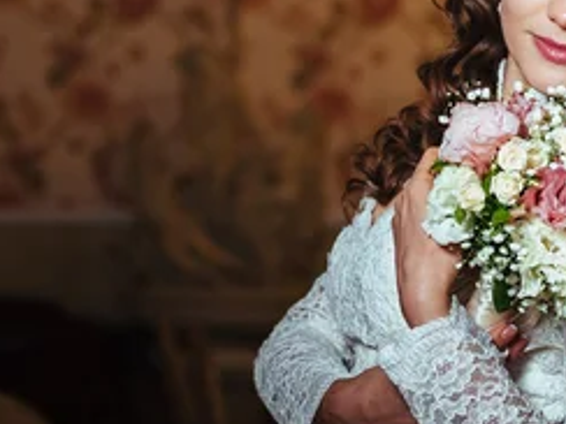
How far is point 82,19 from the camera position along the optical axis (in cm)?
625

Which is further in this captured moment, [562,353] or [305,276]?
[305,276]

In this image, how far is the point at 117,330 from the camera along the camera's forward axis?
6238mm

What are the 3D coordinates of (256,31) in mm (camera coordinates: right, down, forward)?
(-88, -595, 6266)

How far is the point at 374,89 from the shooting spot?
20.8 ft

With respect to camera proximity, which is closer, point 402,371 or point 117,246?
point 402,371

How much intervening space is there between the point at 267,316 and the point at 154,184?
63cm

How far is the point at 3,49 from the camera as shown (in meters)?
6.25

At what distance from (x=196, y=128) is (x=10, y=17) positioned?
2.36ft

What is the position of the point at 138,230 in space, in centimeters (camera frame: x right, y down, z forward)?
(-47, 6, 614)

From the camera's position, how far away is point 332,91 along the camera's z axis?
20.7 feet

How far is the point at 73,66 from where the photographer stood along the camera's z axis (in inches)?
246

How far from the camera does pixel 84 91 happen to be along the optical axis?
20.5ft

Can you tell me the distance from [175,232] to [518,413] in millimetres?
4225

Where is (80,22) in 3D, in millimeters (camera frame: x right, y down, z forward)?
(-668, -626, 6254)

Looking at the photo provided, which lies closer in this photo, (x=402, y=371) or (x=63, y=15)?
(x=402, y=371)

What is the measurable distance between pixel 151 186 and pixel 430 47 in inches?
41.1

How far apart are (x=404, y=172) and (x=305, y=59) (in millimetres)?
4134

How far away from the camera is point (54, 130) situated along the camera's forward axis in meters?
6.27

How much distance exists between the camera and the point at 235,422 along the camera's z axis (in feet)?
18.7

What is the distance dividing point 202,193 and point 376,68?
0.74m
